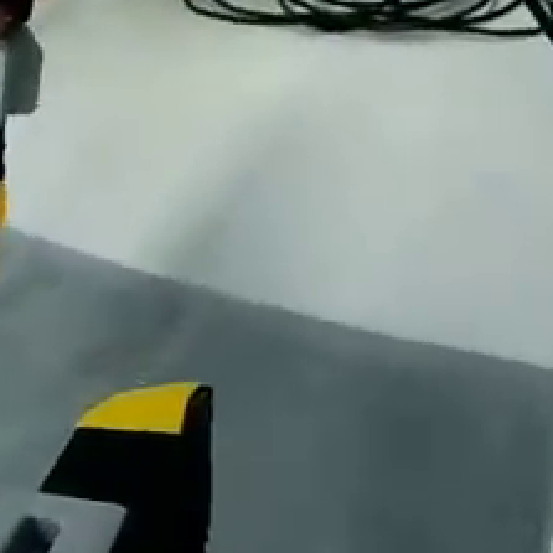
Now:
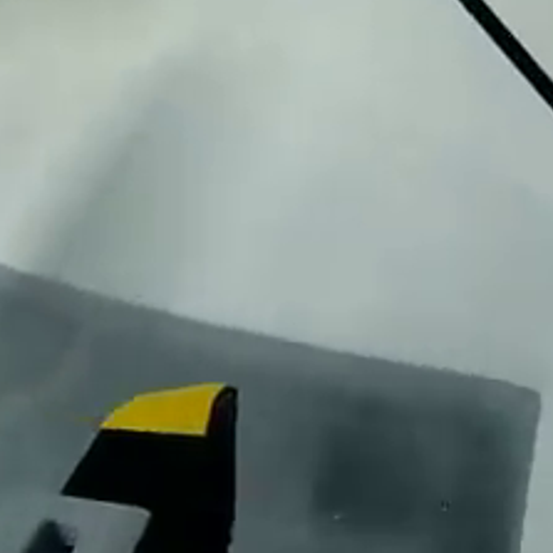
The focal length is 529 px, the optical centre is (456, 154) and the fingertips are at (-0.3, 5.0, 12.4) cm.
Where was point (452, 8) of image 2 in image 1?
[511, 73]
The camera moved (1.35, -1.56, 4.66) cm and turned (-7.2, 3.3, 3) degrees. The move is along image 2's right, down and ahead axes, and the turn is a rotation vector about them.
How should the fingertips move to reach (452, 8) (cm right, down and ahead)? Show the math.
In image 1: (511, 73)
Lens distortion: small
Without the rotation = (511, 73) rotated by (7.2, -3.3, -3) degrees = (475, 2)
Shift in x = 475 - 452 = 23 px
Pixels from centre = 475 - 456 = 19 px
Depth = (focal length * move right - pixels from centre * move ahead) / shift = (529 * 1.35 - 19 * 4.66) / 23 = (714.15 - 88.54) / 23 = 625.61 / 23 = 27.2 cm
Right of the camera ~ -0.2 cm
Down from the camera ~ -7.7 cm
From the fingertips = (right, down, depth) - fingertips = (-0.2, -7.7, 27.2) - (-0.3, 5.0, 12.4) = (0.1, -12.7, 14.8) cm
If I closed now, would that point be between the fingertips? no
